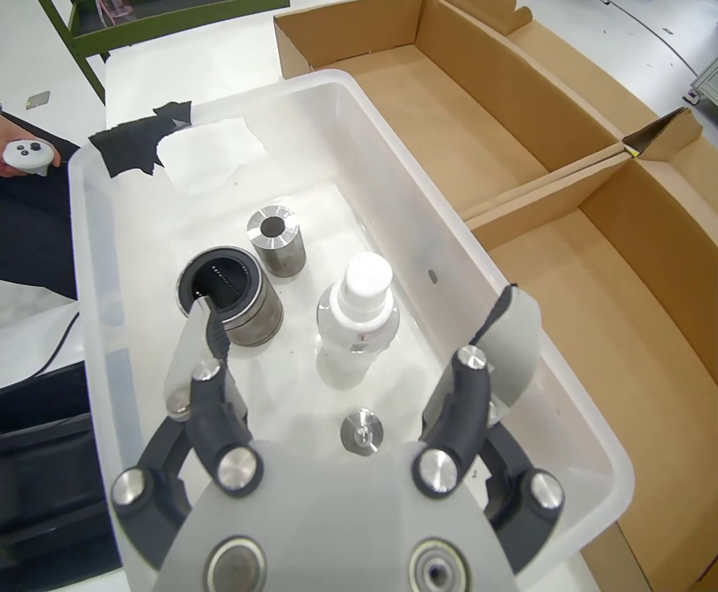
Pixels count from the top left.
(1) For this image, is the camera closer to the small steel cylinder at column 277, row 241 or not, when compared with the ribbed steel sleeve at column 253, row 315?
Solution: No.
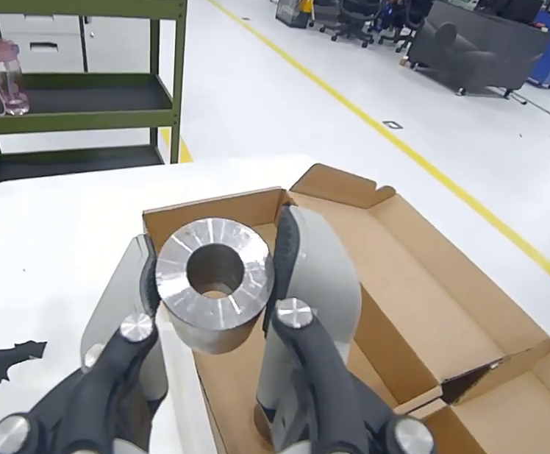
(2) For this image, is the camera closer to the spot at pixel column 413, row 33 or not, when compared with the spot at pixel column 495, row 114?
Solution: No.
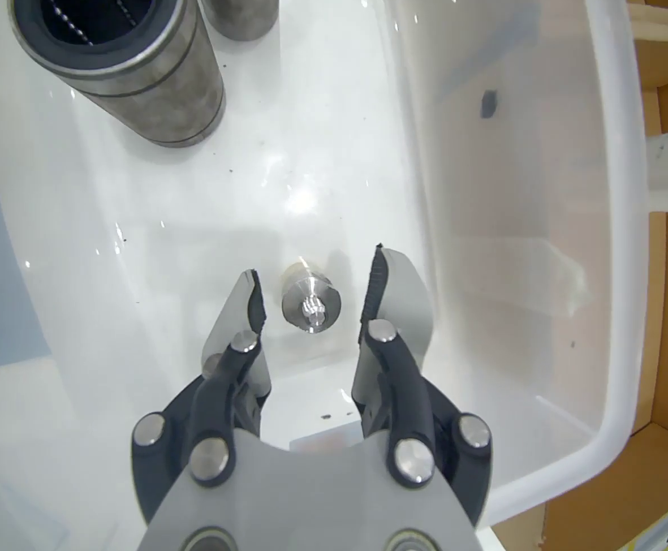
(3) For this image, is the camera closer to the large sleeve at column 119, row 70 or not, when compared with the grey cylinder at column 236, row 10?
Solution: Yes.
